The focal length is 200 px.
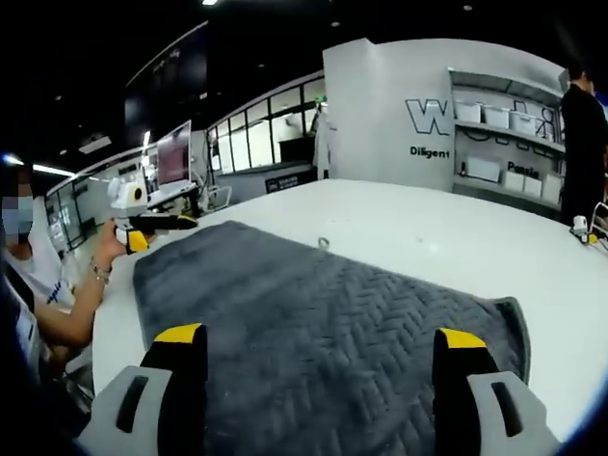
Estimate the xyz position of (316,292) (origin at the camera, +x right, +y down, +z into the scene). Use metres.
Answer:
(0.016, 0.084, 0.258)

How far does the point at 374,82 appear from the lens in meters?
2.031

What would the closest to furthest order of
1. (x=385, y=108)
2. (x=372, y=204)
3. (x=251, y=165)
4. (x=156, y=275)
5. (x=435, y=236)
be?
(x=156, y=275) < (x=435, y=236) < (x=372, y=204) < (x=385, y=108) < (x=251, y=165)

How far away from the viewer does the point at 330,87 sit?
2.371 meters

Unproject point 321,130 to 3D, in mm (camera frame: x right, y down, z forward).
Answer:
(209, -1257, 2419)

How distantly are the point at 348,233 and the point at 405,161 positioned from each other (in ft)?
7.568

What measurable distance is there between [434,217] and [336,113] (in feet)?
8.277

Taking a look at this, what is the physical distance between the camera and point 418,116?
6.334 feet

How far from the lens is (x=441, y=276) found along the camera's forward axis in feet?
0.833

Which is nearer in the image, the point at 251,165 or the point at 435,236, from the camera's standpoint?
the point at 435,236

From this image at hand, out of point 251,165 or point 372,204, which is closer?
point 372,204

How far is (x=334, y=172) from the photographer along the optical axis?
9.085ft

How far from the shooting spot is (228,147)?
5.598 m

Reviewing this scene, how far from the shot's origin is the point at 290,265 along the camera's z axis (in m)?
0.328

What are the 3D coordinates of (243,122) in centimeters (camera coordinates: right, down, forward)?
(-166.3, -284.2, 484.0)

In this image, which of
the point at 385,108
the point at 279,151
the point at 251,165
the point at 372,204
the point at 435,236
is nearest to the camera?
the point at 435,236

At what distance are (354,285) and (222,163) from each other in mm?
6797

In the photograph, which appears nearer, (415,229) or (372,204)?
(415,229)

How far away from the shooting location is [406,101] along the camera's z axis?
6.391 ft

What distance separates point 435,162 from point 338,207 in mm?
2127

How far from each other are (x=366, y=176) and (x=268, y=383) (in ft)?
8.896

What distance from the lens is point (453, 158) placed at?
1406mm

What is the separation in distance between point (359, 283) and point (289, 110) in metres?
4.343
